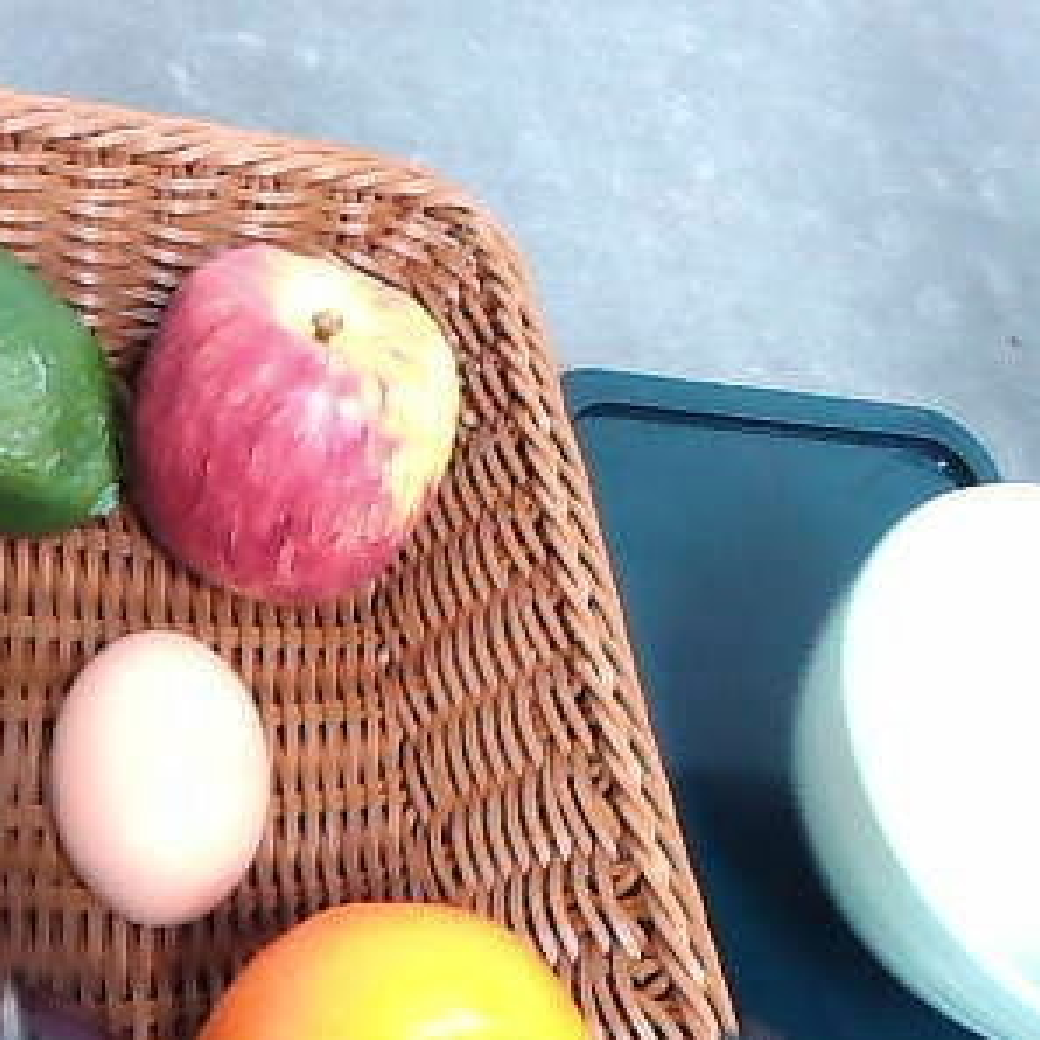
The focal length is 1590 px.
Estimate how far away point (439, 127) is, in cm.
50.5
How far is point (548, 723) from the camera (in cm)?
34.9
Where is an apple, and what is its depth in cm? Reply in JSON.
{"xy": [299, 383], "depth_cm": 32.5}
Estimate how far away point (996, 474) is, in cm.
51.0
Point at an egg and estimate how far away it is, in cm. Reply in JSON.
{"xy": [159, 761], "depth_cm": 31.0}
